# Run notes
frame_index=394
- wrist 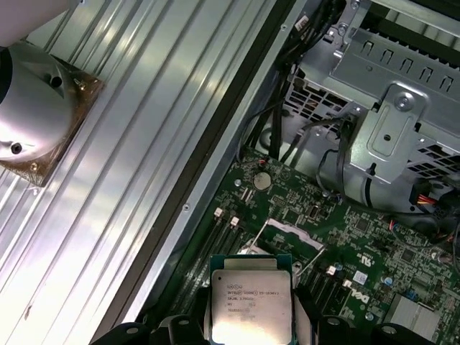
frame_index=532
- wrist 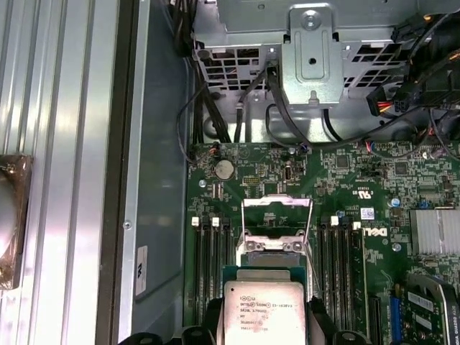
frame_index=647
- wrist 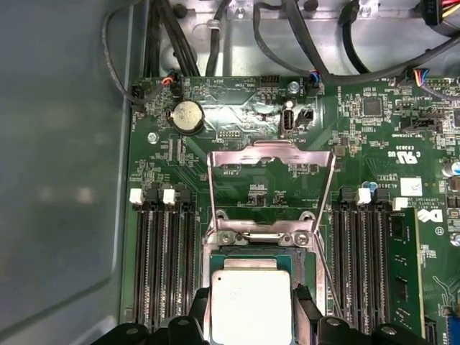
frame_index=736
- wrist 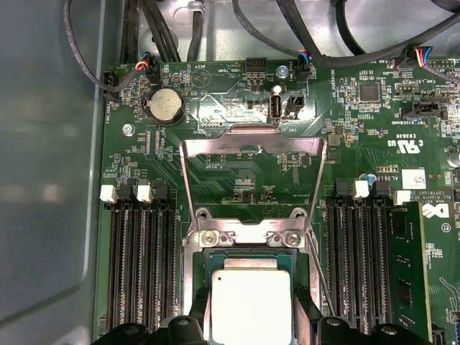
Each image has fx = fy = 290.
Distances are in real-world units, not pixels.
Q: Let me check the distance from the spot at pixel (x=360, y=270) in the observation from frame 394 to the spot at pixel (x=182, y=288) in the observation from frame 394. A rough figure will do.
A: 20 cm
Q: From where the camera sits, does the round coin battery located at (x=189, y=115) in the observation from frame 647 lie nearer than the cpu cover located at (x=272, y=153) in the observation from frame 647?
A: Nope
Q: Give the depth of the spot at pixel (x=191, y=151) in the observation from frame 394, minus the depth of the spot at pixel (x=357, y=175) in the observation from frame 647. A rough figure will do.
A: 18 cm
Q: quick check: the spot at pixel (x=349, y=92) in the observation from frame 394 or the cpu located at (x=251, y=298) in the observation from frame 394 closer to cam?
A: The cpu located at (x=251, y=298) in the observation from frame 394
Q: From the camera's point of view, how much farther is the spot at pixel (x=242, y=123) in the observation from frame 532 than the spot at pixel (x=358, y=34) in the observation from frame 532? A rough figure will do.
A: 9 cm
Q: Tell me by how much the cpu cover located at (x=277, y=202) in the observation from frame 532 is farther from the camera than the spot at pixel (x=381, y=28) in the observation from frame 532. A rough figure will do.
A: 7 cm
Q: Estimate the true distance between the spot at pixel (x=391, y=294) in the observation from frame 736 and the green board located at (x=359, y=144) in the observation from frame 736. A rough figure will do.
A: 8 cm
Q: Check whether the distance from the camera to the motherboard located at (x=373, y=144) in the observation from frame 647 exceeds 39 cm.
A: Nope
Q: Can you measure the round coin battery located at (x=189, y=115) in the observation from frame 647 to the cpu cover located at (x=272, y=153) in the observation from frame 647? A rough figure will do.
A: 8 cm
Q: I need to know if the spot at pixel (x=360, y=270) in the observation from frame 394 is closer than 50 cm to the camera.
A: Yep
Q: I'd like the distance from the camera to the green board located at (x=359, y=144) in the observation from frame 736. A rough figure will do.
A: 17 cm
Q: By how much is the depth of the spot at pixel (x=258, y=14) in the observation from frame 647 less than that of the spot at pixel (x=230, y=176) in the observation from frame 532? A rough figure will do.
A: 9 cm
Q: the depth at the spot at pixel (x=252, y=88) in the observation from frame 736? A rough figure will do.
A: 17 cm
